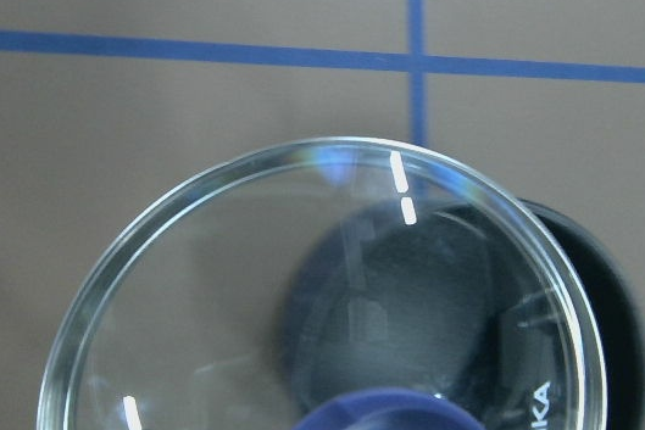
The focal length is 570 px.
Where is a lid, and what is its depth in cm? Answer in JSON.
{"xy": [434, 312], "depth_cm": 25.2}
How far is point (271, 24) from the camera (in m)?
0.305
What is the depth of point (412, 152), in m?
0.221
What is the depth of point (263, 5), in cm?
30.4
